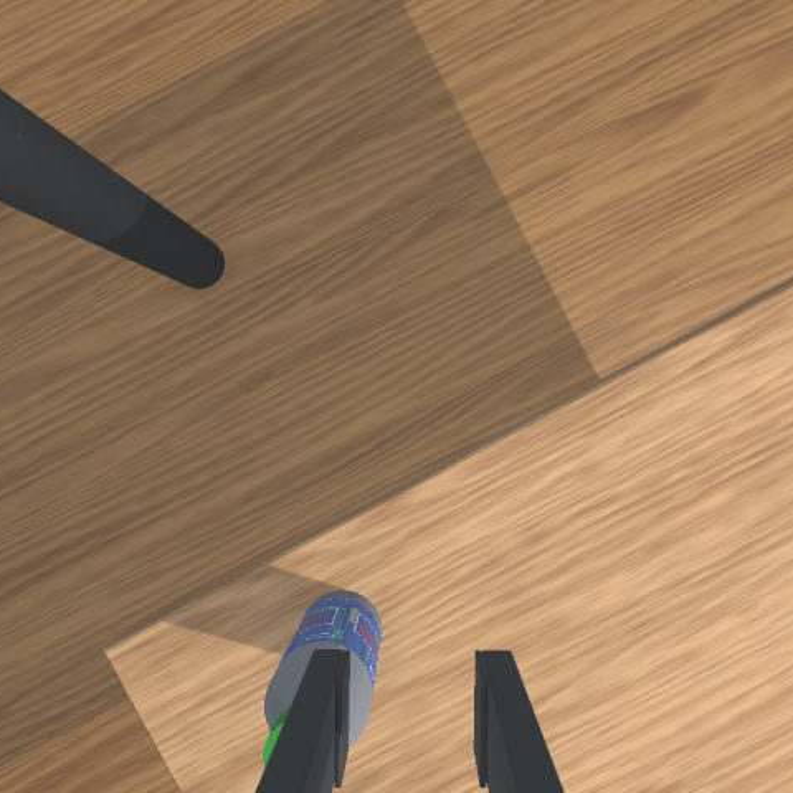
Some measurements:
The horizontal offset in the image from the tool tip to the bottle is 1.7 in left.
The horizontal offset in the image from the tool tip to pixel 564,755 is 3.6 in right.
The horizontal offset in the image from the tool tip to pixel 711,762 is 7.2 in right.
